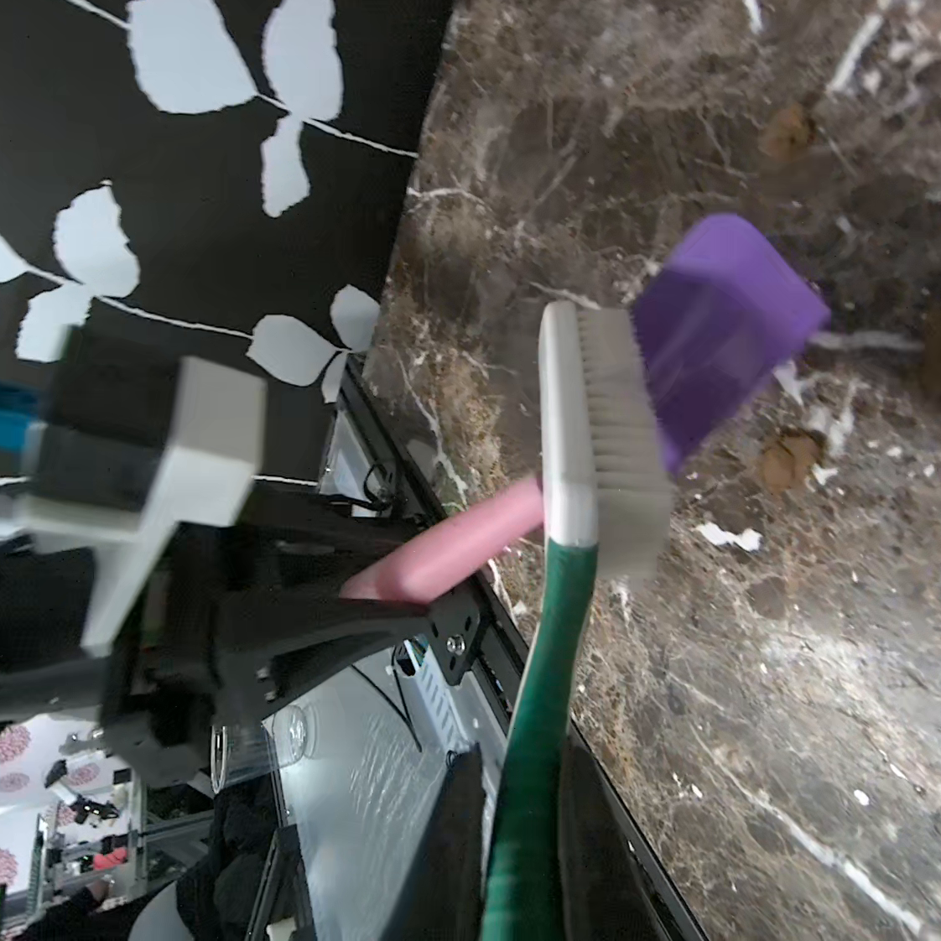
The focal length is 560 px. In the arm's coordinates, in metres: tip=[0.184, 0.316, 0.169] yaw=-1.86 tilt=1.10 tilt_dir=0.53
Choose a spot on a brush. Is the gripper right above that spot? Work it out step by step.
Brush: at (549, 621)
Spot straight below the gripper: (913, 679)
Offset right in the picture ≈ -0.004 m
Offset up in the picture ≈ 0.023 m
Picture right, in the arm's axes = (cos(yaw), sin(yaw)) = (cos(-1.86), sin(-1.86)) = (-0.285, -0.958)
Picture up, in the arm's axes = (-sin(yaw), cos(yaw)) = (0.958, -0.285)
Move = offset right · picture right + offset up · picture up = -0.004 · (-0.285, -0.958) + 0.023 · (0.958, -0.285) = (0.023, -0.003) m
New position = tip + move = (0.184, 0.316) + (0.023, -0.003) = (0.207, 0.313) m
Distance to move = √(0.023² + (-0.003)²) = 0.023 m
Lined up (within 0.02 m)? 0.023 ≥ 0.02, so no
